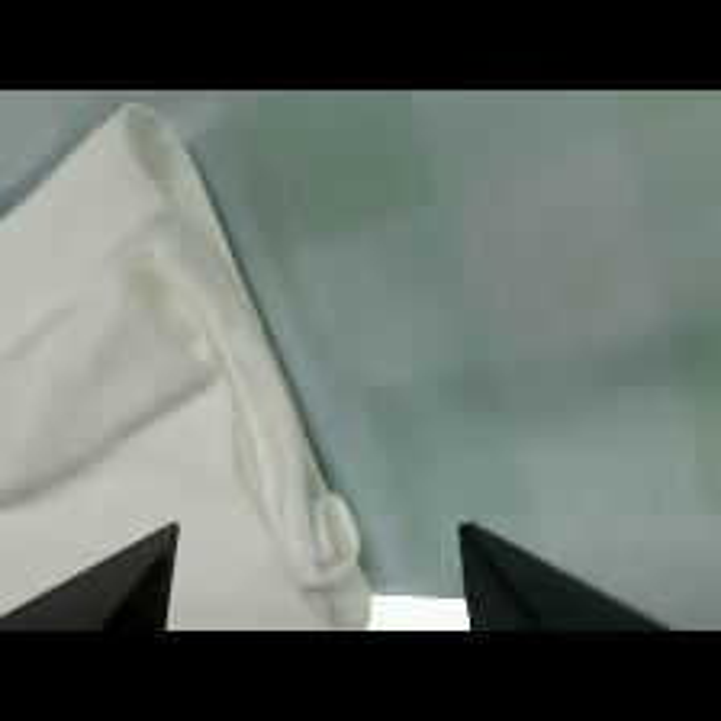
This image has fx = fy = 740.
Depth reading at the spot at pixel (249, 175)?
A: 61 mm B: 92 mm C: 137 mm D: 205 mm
D
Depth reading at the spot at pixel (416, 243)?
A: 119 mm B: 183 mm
B
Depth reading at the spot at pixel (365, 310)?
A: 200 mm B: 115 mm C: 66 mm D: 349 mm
A
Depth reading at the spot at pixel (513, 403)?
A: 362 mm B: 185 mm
B
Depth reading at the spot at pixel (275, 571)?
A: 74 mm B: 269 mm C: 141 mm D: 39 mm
B
